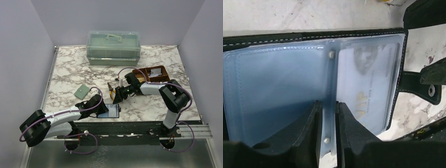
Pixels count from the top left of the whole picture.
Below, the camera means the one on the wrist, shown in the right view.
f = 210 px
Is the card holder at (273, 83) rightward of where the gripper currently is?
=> no
